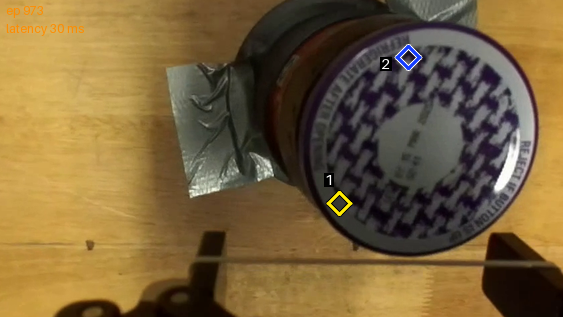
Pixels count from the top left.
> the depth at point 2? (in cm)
13
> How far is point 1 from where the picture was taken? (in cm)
13
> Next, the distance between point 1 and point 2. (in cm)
4
